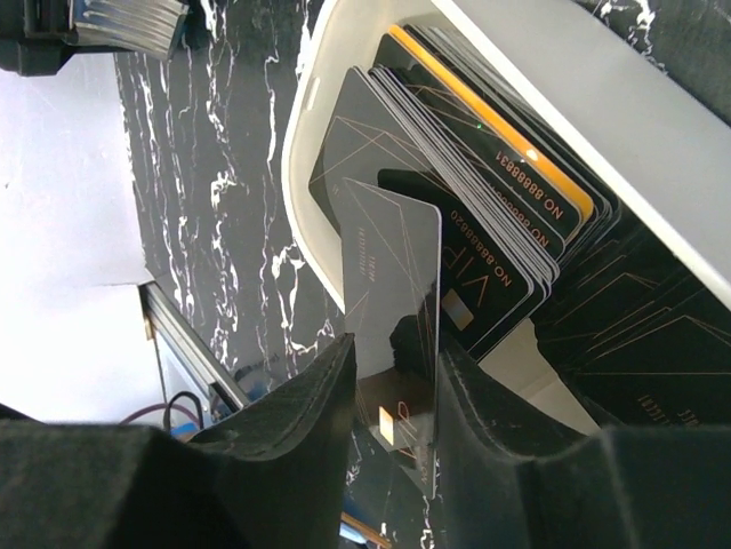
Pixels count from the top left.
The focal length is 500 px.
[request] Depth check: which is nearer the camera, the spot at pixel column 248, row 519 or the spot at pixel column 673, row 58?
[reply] The spot at pixel column 248, row 519.
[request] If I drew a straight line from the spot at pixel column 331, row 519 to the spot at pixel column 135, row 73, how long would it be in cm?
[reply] 53.8cm.
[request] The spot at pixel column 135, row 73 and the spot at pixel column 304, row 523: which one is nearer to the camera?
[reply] The spot at pixel column 304, row 523.
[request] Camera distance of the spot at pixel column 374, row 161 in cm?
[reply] 15.2cm.
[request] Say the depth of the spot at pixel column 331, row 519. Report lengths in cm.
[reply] 11.8cm.
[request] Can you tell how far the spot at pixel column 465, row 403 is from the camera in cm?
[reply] 9.5cm.
